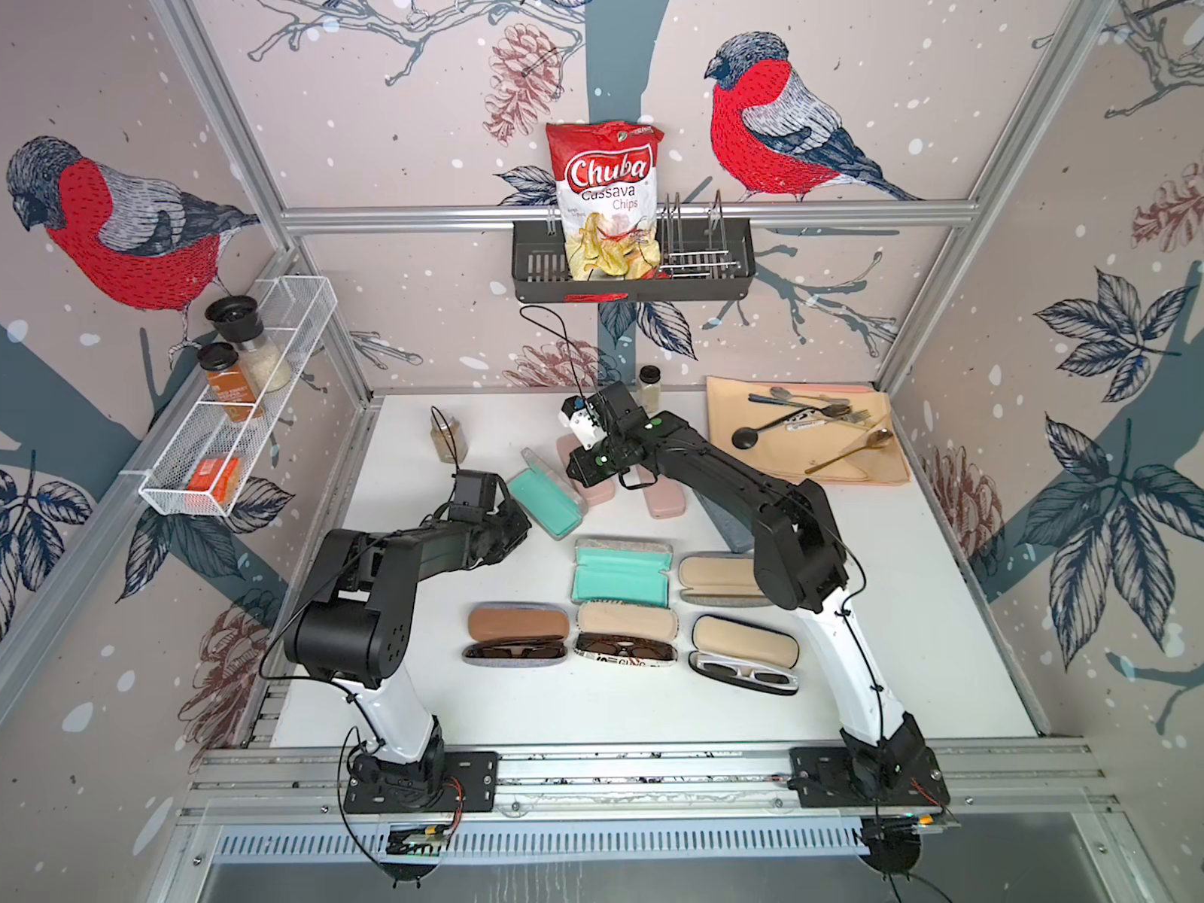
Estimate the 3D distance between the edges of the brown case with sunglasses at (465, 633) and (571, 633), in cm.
17.3
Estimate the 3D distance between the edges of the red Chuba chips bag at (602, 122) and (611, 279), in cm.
23.0
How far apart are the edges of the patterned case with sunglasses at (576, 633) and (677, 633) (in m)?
0.162
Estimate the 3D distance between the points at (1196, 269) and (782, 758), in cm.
78.7
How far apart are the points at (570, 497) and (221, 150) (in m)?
0.768
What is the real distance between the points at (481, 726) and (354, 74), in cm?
98.6
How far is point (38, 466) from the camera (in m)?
0.563
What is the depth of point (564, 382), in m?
1.267
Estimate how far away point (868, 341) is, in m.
1.216
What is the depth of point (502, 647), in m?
0.855
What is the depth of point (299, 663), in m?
0.490
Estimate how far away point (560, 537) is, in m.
0.989
